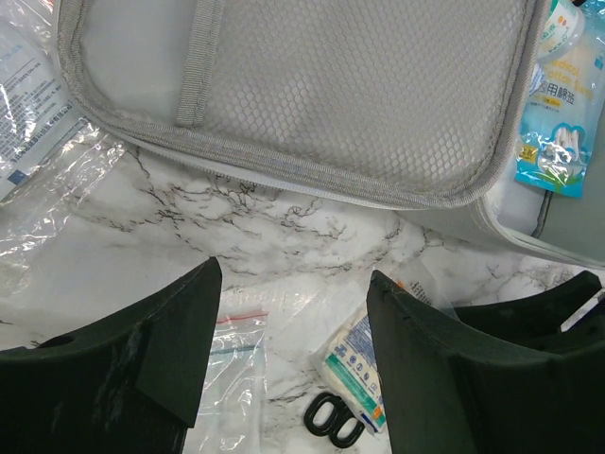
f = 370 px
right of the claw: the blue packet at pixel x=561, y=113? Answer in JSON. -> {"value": true}
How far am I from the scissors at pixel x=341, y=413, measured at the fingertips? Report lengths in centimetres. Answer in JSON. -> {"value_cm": 20}
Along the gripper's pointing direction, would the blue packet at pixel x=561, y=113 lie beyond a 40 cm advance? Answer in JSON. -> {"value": false}
